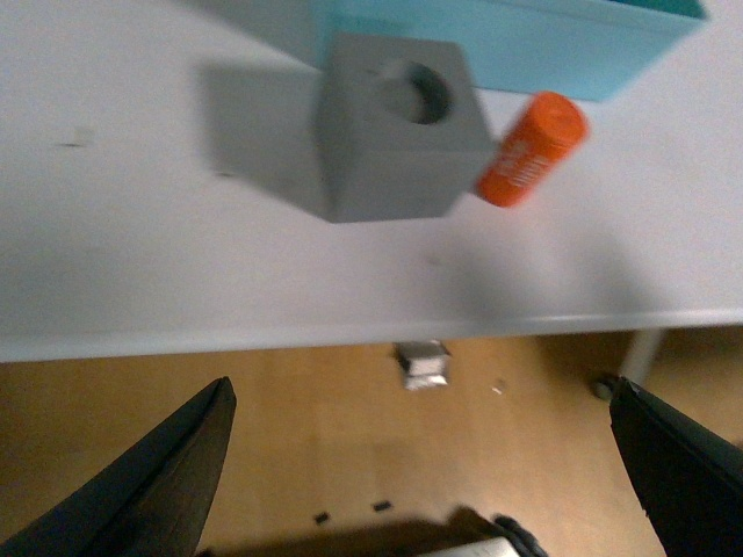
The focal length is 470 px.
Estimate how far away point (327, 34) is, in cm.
33.1
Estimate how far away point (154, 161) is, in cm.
30.1
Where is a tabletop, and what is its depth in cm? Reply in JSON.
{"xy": [141, 233], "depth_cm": 28.1}
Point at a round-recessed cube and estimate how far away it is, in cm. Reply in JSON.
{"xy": [395, 140], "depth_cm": 25.7}
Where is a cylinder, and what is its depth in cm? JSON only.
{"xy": [531, 150], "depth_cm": 30.8}
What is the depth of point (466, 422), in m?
1.025
